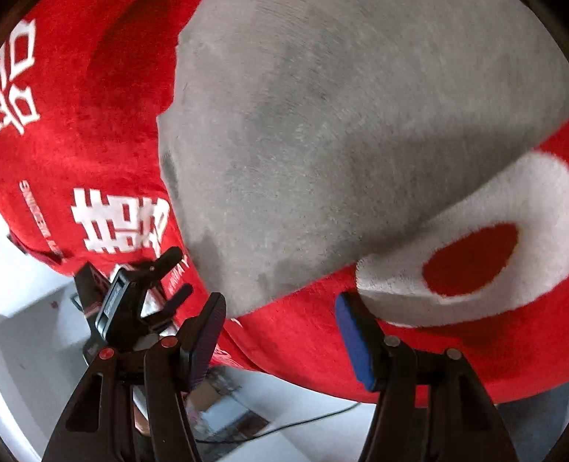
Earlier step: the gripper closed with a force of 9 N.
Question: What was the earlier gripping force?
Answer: 9 N

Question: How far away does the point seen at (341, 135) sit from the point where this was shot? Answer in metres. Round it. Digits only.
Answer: 0.09

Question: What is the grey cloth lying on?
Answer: A red fabric with white markings

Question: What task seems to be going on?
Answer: Handling or folding a cloth

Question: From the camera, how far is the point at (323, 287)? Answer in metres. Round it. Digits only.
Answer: 0.12

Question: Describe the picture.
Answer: Dark gripper fingers reach toward a grey cloth lying on a red fabric with white markings, with a second dark gripper visible at the left.

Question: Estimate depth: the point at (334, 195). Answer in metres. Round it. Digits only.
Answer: 0.10

